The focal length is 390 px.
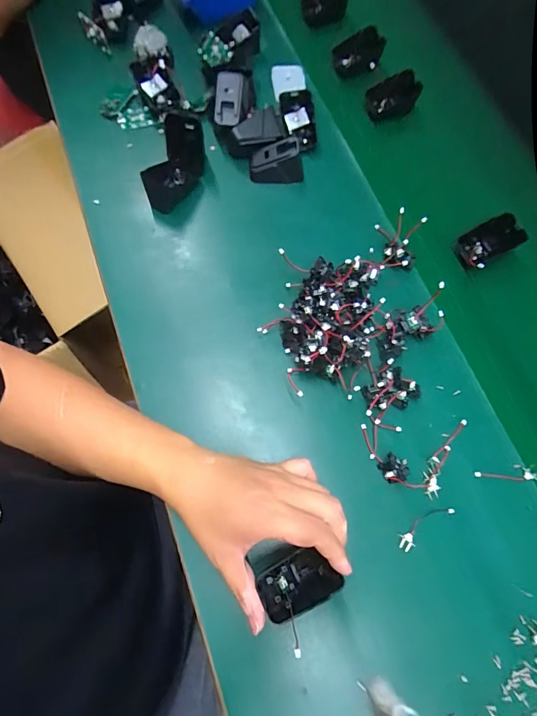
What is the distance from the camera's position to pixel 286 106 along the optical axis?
0.489m

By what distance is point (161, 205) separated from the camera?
474mm

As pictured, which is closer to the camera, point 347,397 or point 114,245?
point 347,397

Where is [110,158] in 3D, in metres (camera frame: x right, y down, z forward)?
(-0.199, -0.252, 0.491)

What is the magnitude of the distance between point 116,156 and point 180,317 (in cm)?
23.9

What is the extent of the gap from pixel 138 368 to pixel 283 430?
16.6cm

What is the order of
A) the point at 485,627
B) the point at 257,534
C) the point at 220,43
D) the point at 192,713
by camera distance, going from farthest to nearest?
1. the point at 220,43
2. the point at 192,713
3. the point at 485,627
4. the point at 257,534

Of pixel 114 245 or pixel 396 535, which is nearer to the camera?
pixel 396 535

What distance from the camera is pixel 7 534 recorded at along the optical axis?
0.229 meters

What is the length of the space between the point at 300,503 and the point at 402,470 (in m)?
0.117

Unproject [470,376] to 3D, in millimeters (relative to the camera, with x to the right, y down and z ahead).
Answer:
(220, 20, 421)

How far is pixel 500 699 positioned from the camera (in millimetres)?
333

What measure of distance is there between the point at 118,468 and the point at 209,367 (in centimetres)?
13.7

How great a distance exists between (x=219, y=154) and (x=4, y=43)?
1.299 ft

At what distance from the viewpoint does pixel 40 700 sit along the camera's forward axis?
0.717 ft

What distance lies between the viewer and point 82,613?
0.276 metres

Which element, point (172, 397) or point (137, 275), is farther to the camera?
point (137, 275)

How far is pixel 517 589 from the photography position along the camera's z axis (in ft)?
1.179

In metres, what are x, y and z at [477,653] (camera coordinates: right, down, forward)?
(0.185, 0.262, 0.344)

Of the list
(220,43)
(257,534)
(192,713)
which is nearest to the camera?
(257,534)

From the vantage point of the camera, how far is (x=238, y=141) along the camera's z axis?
0.479 m

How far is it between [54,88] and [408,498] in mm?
729

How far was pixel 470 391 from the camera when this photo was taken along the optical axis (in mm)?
416
